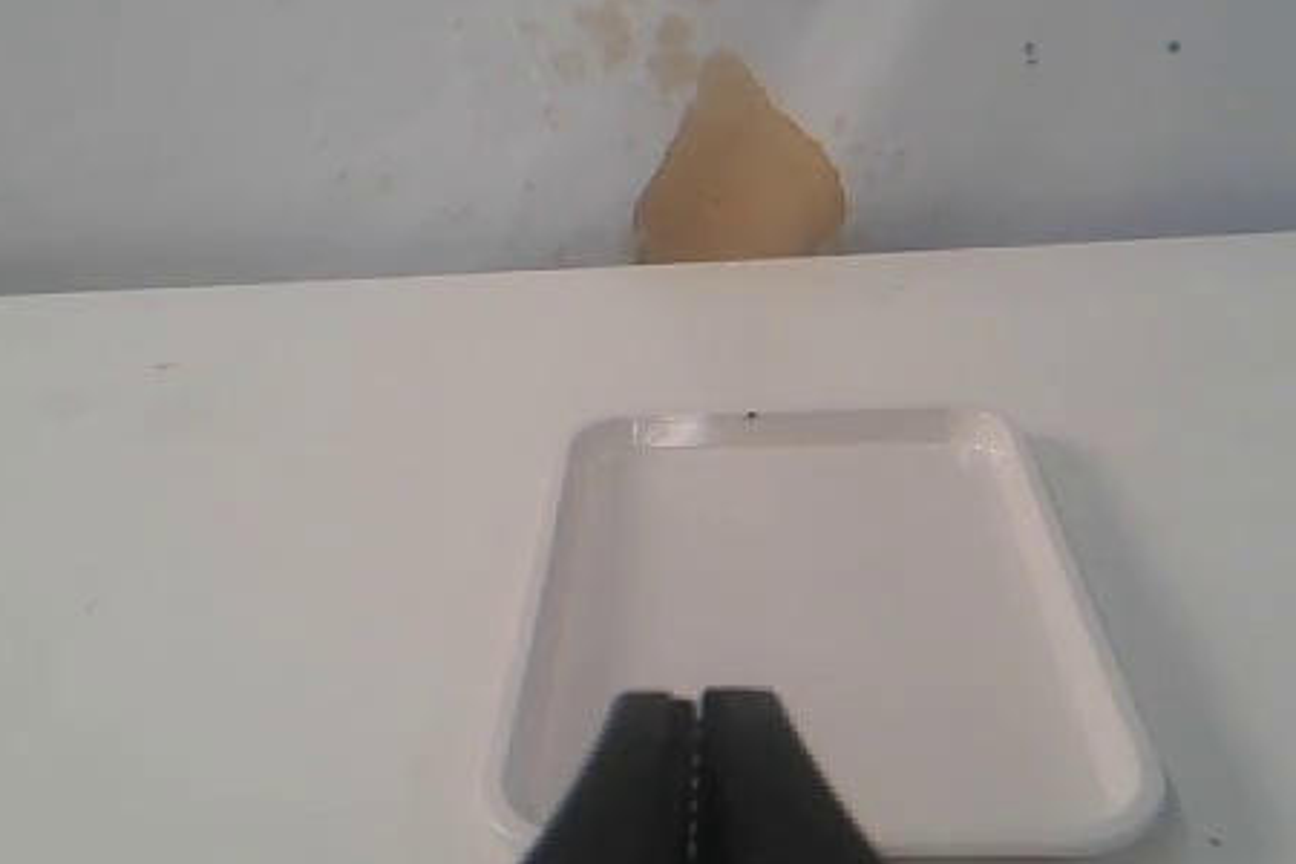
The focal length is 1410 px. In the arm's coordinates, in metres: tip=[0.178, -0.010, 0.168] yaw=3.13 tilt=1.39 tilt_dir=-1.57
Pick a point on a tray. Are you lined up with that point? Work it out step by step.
Tray: pixel (856, 563)
Going straight down, the gripper lands: below the picture
Gap right in the picture ≈ 0.053 m
Gap up in the picture ≈ 0.295 m
Picture right, in the arm's axes = (cos(yaw), sin(yaw)) = (cos(3.13), sin(3.13)) = (-1.000, 0.012)
Picture up, in the arm's axes = (-sin(yaw), cos(yaw)) = (-0.012, -1.000)
Move = gap right · picture right + gap up · picture up = 0.053 · (-1.000, 0.012) + 0.295 · (-0.012, -1.000) = (-0.057, -0.294) m
Goal = tip + move = (0.178, -0.010) + (-0.057, -0.294) = (0.121, -0.304) m
Length of the move = √((-0.057)² + (-0.294)²) = 0.299 m
Lined up (within 0.02 m)? 0.299 ≥ 0.02, so no
